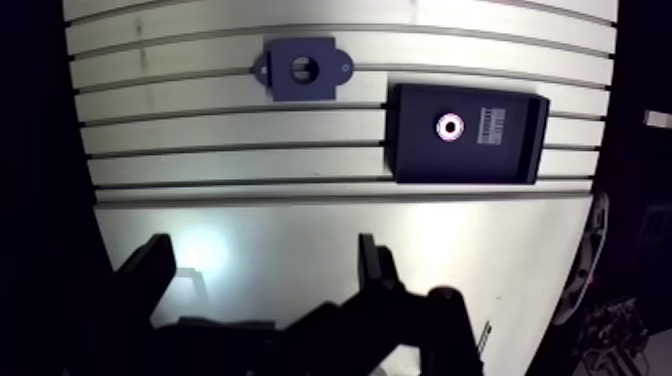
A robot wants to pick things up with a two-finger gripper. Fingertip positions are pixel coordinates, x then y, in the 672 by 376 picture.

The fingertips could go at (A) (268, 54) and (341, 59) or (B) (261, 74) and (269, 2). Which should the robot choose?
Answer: A

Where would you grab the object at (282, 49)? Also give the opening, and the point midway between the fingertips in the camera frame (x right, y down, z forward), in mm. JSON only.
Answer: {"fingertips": [[267, 70], [342, 68]], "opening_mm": 90, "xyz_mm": [-33, -155, 441]}

